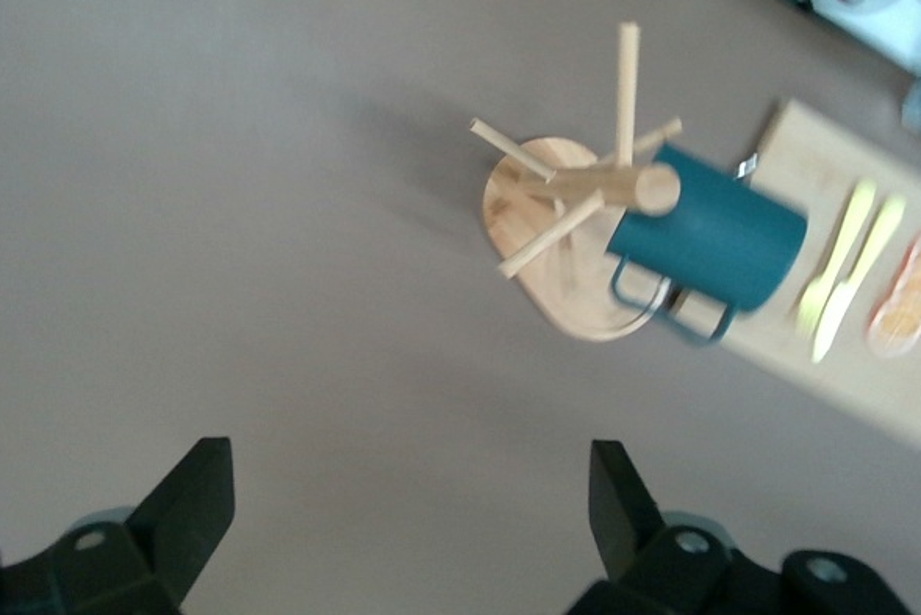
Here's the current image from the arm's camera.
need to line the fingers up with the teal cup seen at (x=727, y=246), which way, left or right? right
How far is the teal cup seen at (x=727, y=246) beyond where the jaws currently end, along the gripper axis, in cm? 18.5cm
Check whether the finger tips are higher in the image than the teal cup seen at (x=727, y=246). no
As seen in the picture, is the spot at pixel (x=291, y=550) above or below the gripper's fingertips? below
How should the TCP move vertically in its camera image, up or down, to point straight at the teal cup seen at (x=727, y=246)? up
